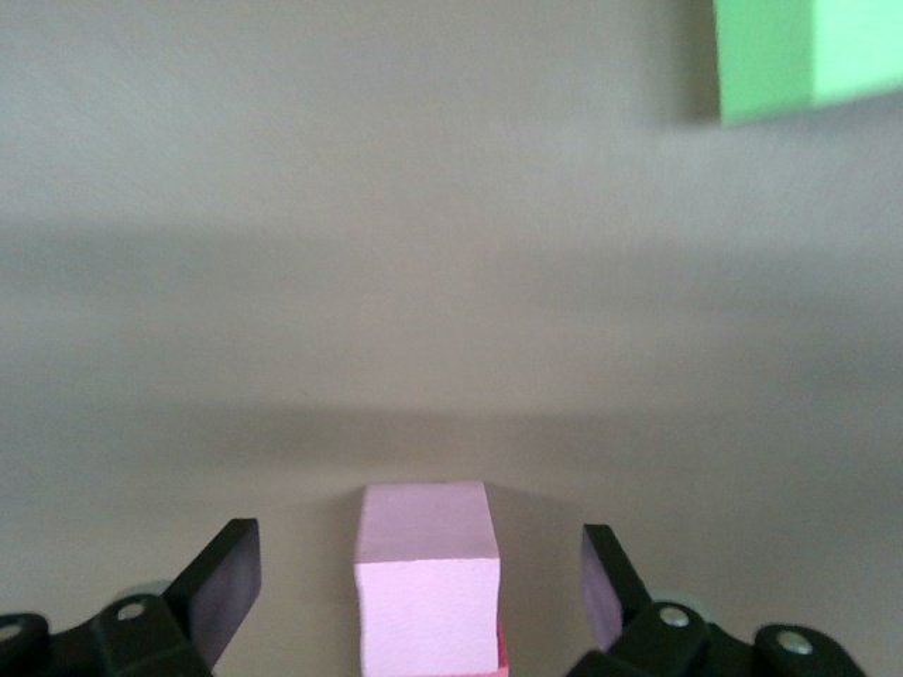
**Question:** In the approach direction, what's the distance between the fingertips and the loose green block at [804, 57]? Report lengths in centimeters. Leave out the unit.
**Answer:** 4.1

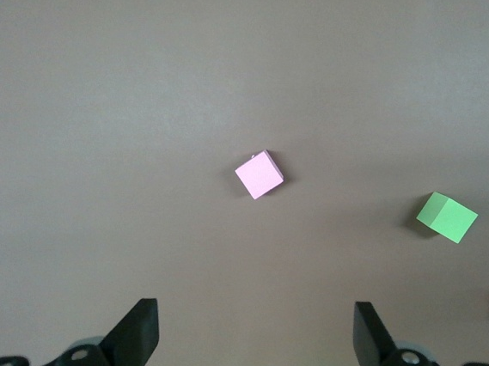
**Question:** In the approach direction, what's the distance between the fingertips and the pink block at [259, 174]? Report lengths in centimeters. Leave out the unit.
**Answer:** 40.2

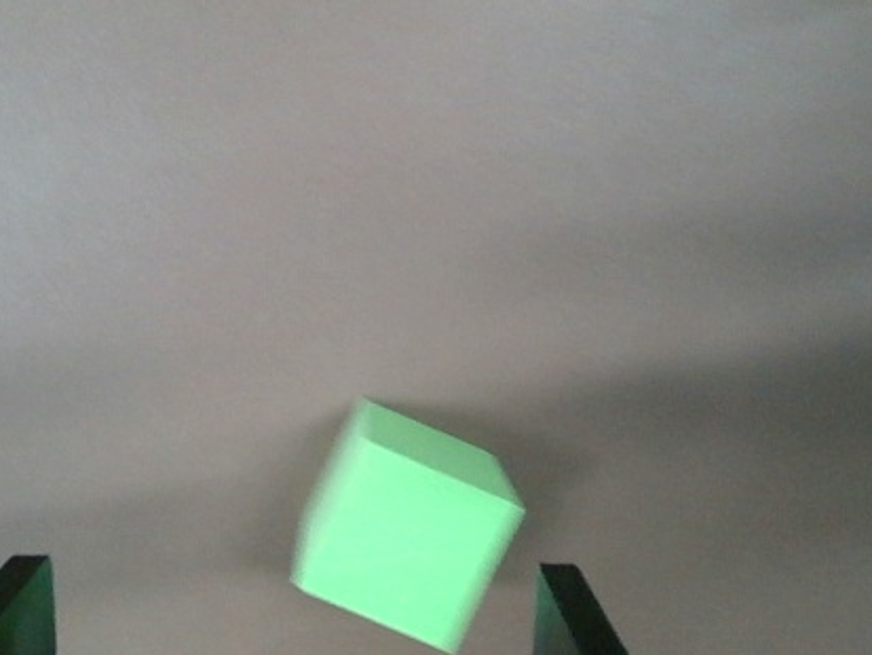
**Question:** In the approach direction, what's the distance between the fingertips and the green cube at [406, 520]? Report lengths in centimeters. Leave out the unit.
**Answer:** 11.9

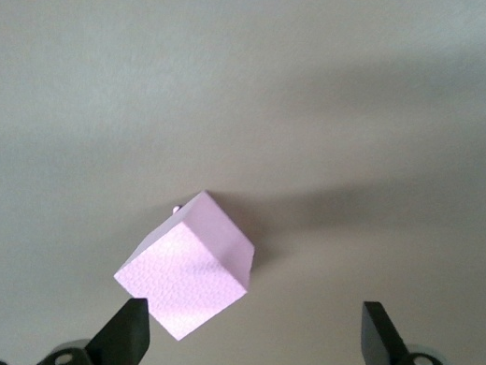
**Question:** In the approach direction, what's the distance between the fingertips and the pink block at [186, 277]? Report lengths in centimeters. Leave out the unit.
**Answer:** 5.5

